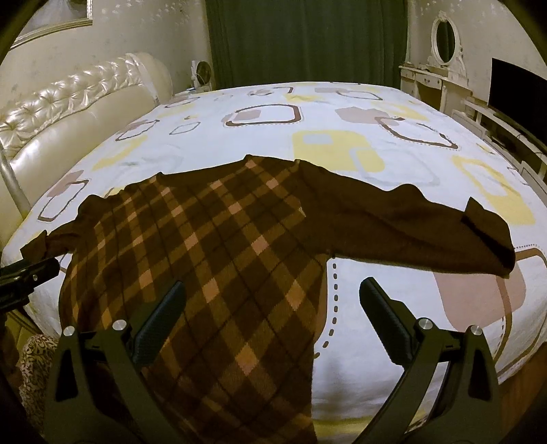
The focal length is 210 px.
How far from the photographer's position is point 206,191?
0.32 metres

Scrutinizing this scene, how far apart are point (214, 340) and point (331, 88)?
4.176ft

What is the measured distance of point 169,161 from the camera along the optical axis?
0.45m

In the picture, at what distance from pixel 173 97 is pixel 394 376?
2.08 metres

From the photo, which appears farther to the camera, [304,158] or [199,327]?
[304,158]

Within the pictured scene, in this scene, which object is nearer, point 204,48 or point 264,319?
point 264,319

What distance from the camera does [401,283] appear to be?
0.578ft

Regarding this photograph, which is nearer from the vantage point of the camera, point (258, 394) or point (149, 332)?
point (149, 332)

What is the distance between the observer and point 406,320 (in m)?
0.07

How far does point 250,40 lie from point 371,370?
3.21 m

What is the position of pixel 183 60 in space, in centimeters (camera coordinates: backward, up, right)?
(-185.4, 196.1, -110.1)

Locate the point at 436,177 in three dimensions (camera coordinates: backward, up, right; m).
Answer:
(-0.300, 0.081, 0.303)

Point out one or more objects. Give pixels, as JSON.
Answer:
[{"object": "oval mirror", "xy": [445, 58]}, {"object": "dark screen", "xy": [513, 89]}]

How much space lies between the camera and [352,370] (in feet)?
0.41

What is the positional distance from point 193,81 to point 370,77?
2.31 meters

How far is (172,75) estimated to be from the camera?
1.71 m

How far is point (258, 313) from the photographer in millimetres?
168

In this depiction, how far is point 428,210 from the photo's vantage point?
227 millimetres
